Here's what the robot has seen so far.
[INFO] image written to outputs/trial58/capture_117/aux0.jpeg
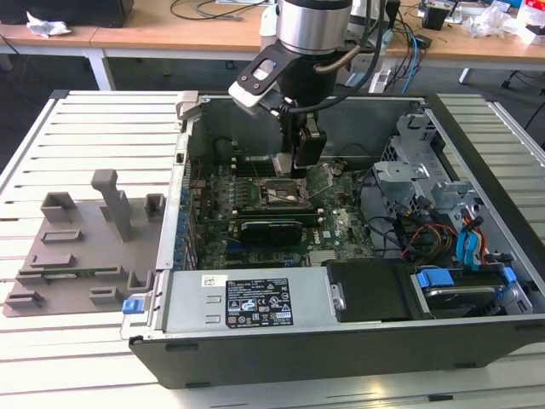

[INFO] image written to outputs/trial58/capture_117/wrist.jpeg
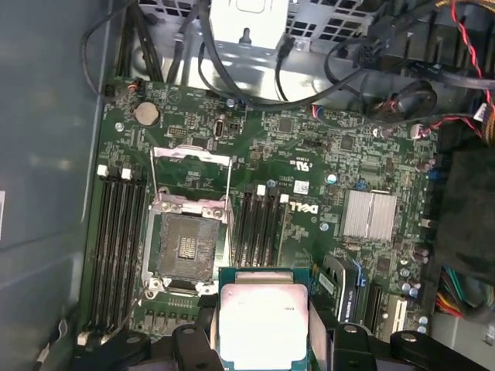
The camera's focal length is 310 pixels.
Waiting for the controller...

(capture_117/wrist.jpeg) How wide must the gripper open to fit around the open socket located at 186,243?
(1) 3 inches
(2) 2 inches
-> (1)
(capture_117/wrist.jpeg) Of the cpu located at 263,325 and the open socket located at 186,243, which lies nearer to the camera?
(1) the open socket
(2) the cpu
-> (2)
